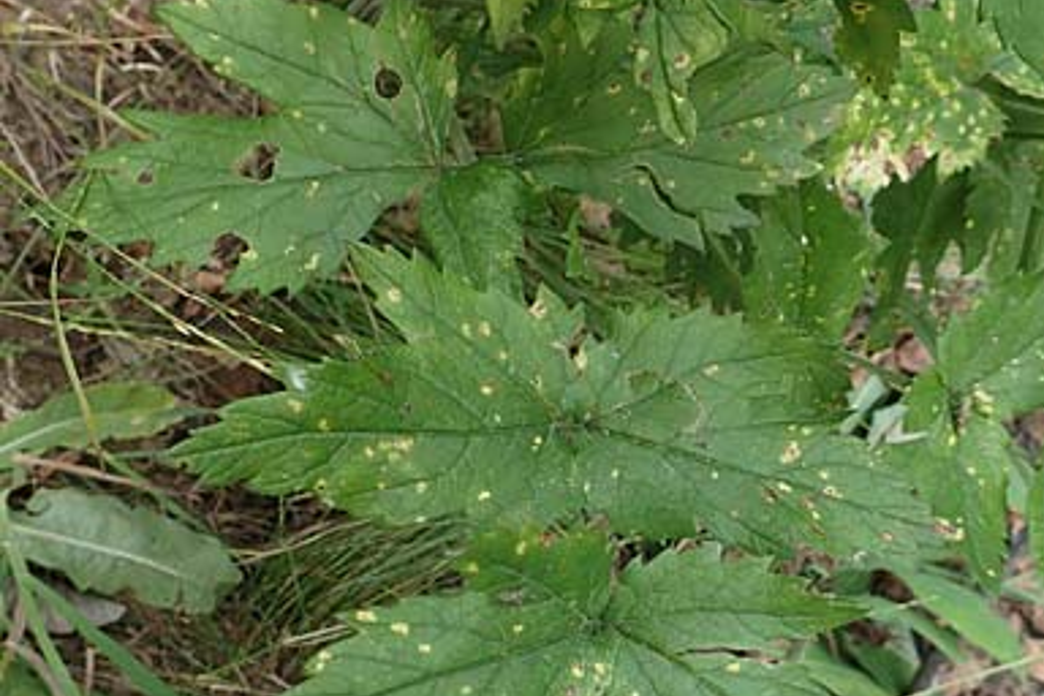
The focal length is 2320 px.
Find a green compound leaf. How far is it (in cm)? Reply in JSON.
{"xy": [572, 425], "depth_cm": 65.2}
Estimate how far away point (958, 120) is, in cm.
75.1
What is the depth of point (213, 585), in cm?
78.4
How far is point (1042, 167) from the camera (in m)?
0.782
